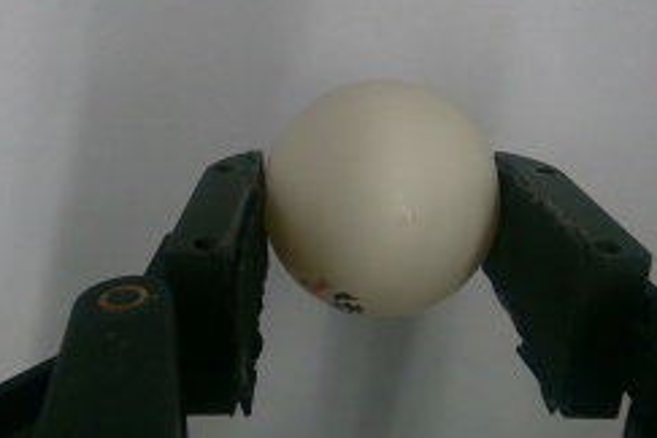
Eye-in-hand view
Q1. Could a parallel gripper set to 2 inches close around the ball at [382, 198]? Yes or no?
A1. Yes.

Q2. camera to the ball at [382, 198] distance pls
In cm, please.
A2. Around 7.6 centimetres.

